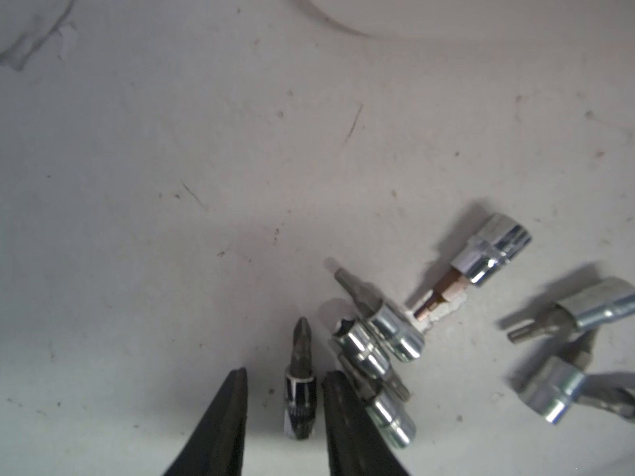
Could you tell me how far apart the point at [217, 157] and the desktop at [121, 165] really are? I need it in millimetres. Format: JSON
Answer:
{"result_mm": 33}
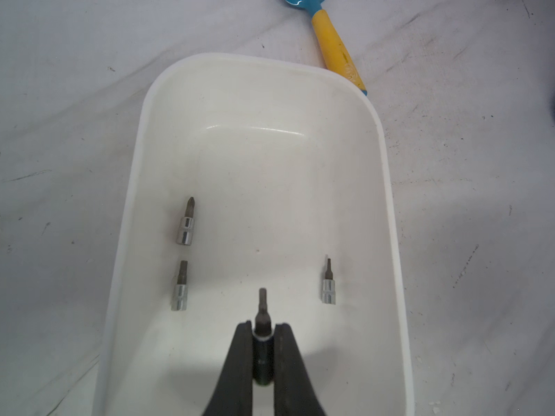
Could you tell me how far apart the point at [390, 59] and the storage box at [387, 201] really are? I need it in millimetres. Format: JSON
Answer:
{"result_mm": 213}
